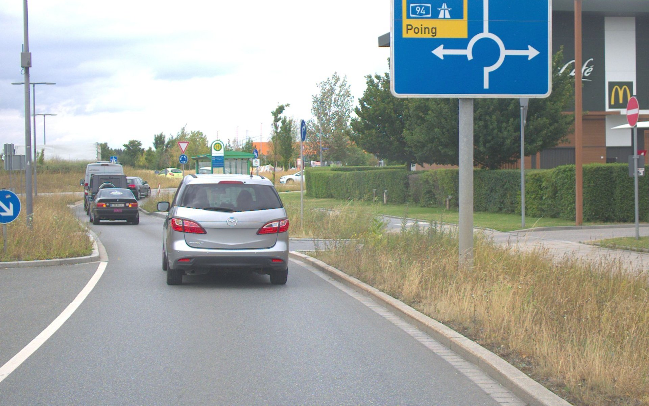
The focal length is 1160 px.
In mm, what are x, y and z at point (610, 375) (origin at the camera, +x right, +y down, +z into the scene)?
(1954, 1187, 7849)

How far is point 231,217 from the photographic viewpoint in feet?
51.4

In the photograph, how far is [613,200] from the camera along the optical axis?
30440mm

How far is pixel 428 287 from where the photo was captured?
13.9 meters

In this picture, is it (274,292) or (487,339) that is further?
(274,292)

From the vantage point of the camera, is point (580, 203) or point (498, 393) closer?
point (498, 393)

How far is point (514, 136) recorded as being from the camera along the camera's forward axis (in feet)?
121

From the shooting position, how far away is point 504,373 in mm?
8676

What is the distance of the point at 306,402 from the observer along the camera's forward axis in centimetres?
815

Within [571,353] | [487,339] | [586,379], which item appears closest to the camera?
[586,379]

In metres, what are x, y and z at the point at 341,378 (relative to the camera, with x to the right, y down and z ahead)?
(0.15, 1.39, 9.02)

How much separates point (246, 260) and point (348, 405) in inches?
308

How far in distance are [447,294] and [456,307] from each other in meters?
0.70

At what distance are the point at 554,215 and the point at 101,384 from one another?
26.8m

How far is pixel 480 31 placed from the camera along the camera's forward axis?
1764 cm

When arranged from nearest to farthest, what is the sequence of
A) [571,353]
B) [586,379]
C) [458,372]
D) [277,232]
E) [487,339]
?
1. [586,379]
2. [571,353]
3. [458,372]
4. [487,339]
5. [277,232]

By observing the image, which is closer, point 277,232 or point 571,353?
point 571,353

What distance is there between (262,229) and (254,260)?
1.43ft

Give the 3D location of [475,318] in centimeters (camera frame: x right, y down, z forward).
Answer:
(150, 116, 1133)

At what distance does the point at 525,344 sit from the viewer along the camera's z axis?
9.47m

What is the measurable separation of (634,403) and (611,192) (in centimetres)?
2375

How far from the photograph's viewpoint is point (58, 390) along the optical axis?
28.1 ft

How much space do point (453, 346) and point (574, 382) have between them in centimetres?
266
